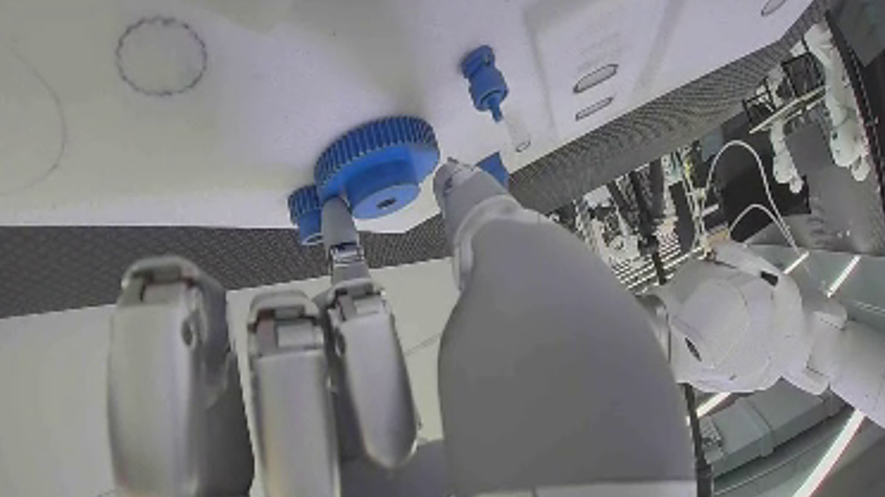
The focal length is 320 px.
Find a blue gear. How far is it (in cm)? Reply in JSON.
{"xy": [381, 167], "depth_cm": 13.0}
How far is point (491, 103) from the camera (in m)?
0.111
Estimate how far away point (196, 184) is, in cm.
10.9
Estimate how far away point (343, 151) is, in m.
0.123
